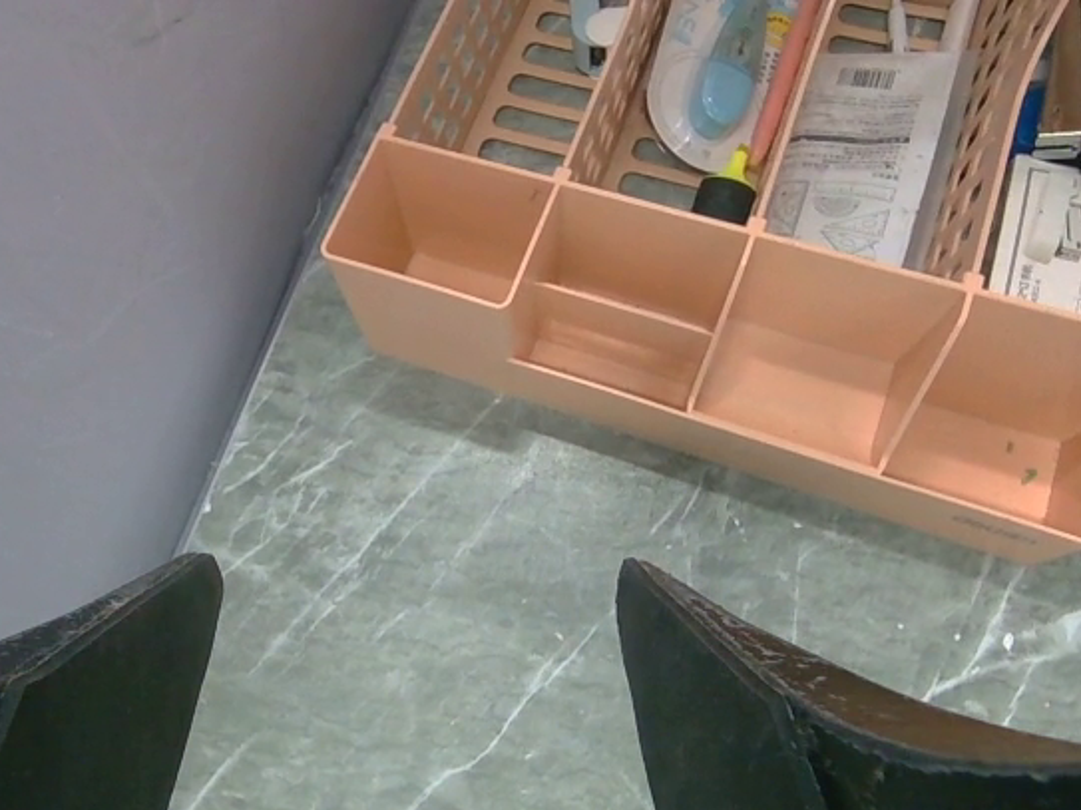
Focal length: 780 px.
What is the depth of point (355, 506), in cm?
37.9
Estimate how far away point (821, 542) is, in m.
0.35
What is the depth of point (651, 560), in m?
0.35
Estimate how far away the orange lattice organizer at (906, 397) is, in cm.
30.1
